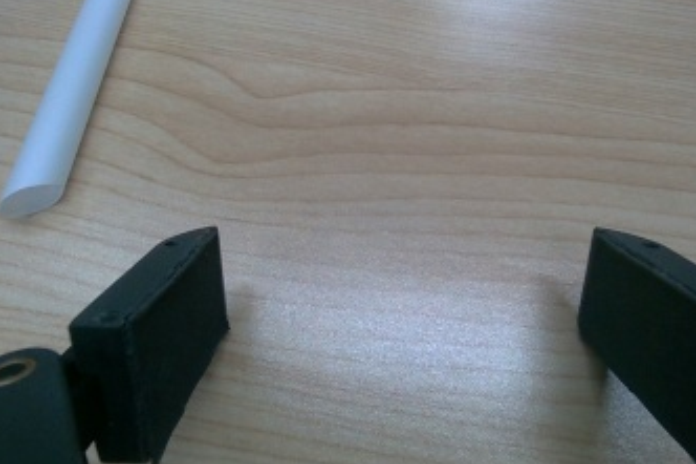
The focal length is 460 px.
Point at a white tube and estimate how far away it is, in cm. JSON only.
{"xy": [40, 173], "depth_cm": 11.1}
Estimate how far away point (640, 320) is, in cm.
7.4
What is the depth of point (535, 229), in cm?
11.6
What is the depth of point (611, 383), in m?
0.10
